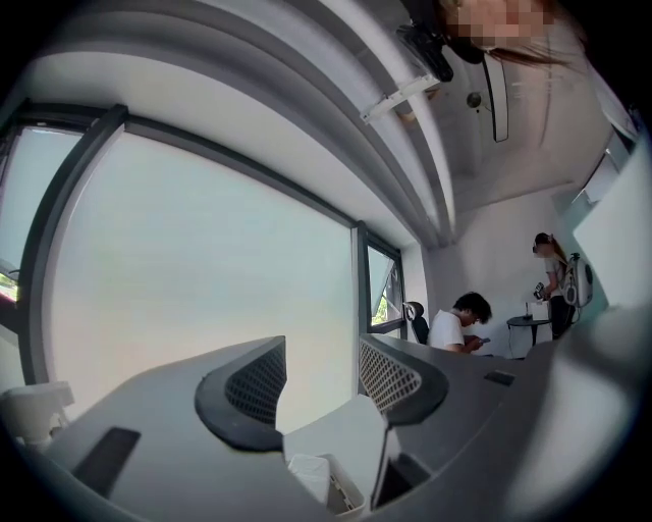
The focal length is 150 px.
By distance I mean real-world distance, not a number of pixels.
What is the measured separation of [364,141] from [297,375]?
4.424 feet

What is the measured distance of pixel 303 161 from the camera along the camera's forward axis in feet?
2.231

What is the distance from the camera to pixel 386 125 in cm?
62.2

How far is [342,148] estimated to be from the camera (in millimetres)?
792

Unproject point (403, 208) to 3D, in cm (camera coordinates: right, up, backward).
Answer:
(77.8, 51.9, -137.6)

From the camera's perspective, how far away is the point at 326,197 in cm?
96.6

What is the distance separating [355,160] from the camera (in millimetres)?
875

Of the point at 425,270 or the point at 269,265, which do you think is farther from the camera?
the point at 425,270

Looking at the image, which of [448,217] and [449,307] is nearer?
[448,217]

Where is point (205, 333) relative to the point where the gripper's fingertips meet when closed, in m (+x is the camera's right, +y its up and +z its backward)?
(-0.445, -0.213, -0.338)

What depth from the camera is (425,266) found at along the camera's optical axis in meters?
1.659

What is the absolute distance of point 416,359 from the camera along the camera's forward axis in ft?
0.205

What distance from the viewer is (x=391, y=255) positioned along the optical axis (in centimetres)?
168.2

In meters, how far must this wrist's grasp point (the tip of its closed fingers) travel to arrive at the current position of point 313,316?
0.765

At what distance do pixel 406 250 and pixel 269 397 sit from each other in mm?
1949

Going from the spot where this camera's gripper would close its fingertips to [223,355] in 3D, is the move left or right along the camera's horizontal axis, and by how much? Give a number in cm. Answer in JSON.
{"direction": "left", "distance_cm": 6.7}

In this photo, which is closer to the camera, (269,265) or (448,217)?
(269,265)

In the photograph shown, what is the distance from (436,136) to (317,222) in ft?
3.014

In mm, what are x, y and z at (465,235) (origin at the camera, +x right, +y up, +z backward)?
(2206, 411, -1913)

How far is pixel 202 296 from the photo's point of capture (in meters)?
0.473

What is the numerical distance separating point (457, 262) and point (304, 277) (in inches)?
95.17

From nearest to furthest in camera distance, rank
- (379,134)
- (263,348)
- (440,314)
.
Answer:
(263,348)
(379,134)
(440,314)

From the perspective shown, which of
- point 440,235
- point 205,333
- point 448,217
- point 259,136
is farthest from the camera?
point 440,235

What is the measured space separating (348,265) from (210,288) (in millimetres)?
905

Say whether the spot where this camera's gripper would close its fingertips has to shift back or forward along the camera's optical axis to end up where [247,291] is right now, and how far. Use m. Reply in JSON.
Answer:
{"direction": "forward", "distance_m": 0.496}

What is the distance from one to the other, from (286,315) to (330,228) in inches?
26.14

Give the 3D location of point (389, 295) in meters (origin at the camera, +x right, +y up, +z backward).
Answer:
(0.781, -0.413, -1.753)
